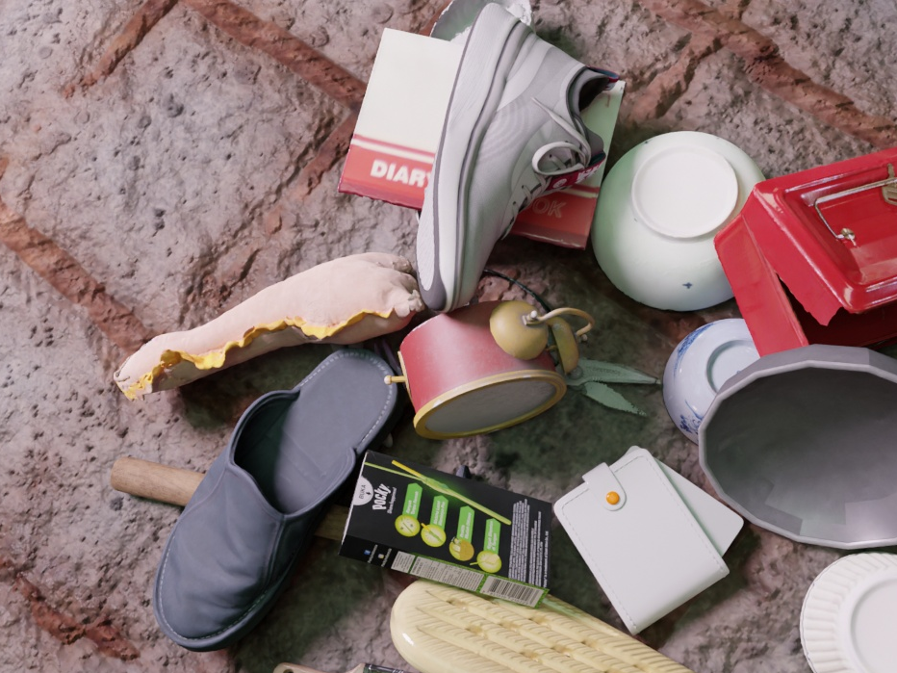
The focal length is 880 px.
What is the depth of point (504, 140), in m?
0.618
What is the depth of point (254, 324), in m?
0.684
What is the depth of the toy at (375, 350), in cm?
74.3
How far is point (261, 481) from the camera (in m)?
0.630
